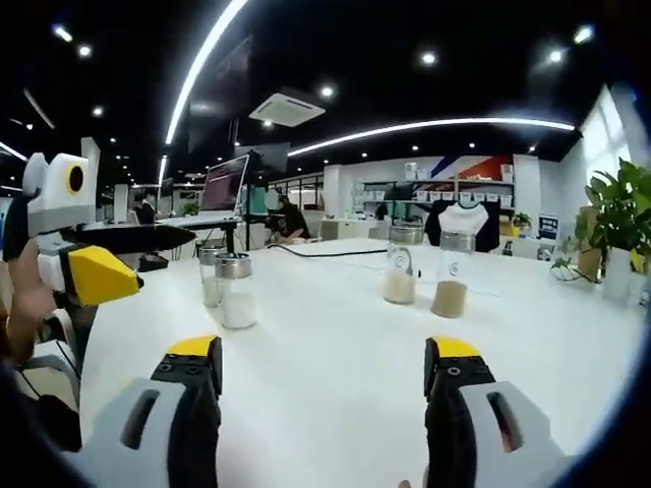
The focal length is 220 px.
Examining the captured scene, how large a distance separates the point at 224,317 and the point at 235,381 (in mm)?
98

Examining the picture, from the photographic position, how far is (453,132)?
3.738m

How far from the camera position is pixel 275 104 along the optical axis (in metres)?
2.661

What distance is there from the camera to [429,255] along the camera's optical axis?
739mm

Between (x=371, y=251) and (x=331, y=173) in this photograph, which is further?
(x=331, y=173)

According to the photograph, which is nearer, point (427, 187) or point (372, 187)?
point (427, 187)

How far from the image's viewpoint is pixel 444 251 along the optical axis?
27.2 centimetres

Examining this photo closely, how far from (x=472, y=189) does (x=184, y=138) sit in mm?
6583

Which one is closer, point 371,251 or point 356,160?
point 371,251

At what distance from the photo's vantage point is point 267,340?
22.2cm

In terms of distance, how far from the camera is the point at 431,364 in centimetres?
8.0

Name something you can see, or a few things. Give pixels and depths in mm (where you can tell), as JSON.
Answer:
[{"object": "seated person", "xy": [290, 218]}, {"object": "monitor", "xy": [226, 183], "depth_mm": 805}]

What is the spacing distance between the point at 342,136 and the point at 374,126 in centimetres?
76.2

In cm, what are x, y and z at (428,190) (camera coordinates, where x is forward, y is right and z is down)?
(473.1, 259.9, -132.7)

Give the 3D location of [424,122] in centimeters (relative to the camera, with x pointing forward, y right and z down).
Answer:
(306.0, 180.1, -216.5)

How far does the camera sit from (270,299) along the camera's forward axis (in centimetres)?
34.2

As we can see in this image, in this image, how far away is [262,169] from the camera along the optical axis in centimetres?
193.3

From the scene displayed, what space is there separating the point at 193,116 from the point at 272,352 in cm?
121.1
